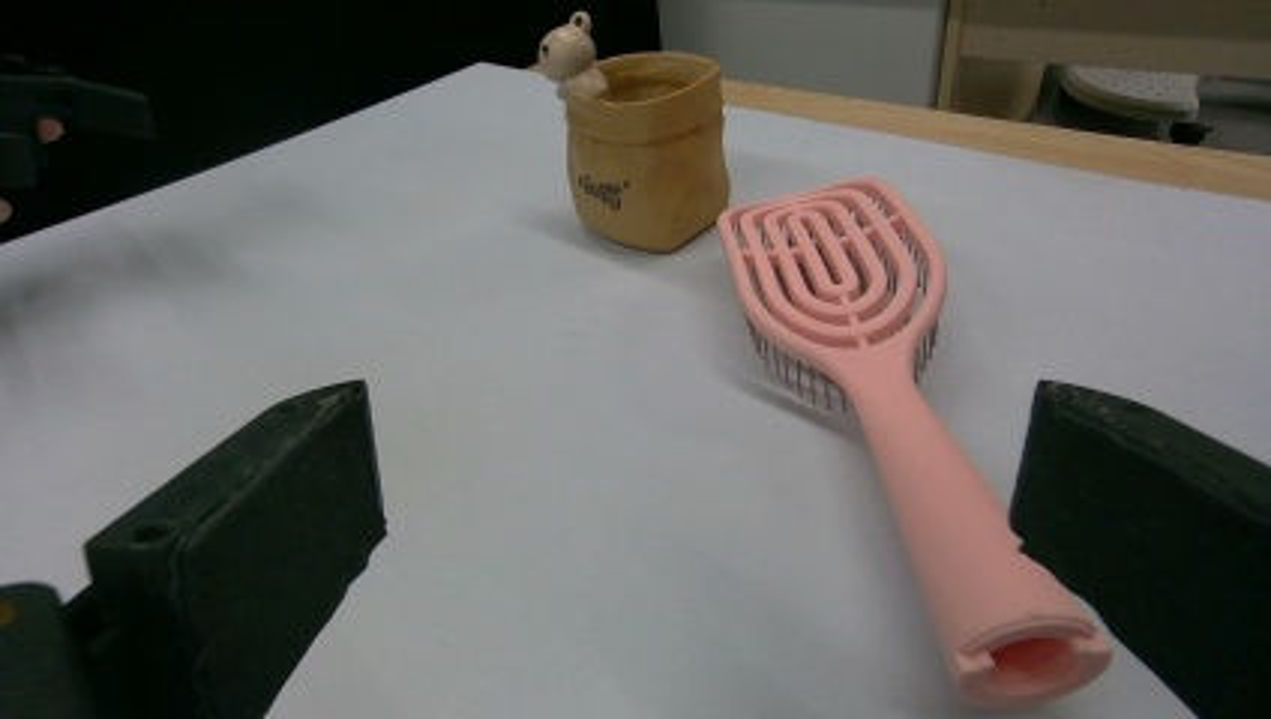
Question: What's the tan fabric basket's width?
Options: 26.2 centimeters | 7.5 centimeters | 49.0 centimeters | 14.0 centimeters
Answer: 7.5 centimeters

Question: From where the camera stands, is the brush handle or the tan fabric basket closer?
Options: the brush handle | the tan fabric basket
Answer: the brush handle

